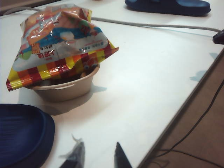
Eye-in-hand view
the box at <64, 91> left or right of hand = Left
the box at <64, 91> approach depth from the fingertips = 11.8 cm
